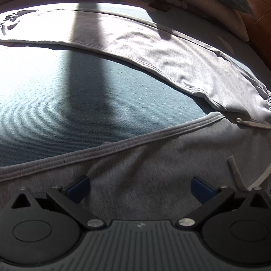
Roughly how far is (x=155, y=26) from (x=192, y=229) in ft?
1.48

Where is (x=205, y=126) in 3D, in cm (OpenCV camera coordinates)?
(11.0, -1.5, 22.8)

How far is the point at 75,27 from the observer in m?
0.26

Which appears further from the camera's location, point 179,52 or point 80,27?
point 179,52

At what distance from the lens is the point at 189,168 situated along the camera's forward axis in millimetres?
188

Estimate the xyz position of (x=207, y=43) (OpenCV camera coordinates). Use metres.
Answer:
(0.236, -0.311, 0.413)

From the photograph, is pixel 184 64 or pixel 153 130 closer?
pixel 153 130

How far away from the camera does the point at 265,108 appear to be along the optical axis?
34.5 cm

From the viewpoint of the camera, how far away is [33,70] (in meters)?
0.19

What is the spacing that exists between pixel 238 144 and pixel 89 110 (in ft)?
0.82

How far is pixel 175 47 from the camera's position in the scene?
0.32 metres

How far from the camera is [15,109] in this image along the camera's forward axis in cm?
15.9

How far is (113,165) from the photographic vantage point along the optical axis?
165 millimetres

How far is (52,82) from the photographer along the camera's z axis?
0.627 feet

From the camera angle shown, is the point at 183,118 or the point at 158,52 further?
the point at 158,52

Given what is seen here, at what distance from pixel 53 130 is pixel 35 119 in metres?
0.03

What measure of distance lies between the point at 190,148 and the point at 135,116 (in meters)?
0.09

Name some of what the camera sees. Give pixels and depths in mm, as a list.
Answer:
- pale pillow (222, 18): 595 mm
- blue-green bed cover (69, 97): 188 mm
